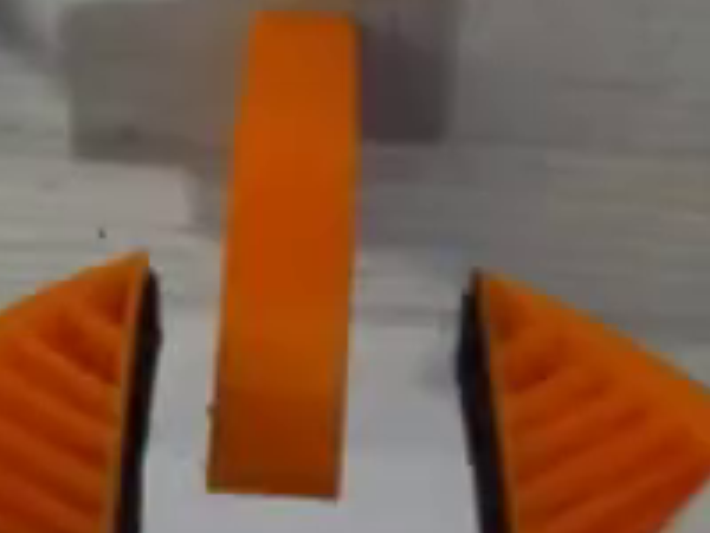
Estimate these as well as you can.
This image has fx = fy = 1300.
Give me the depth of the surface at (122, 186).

262 mm.

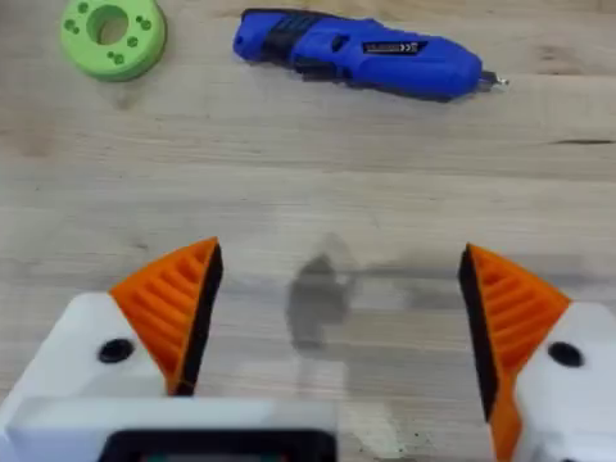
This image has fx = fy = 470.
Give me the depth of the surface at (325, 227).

400 mm.

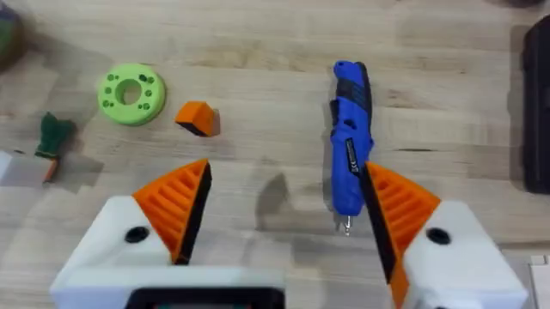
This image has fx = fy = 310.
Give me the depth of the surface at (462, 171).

423 mm.

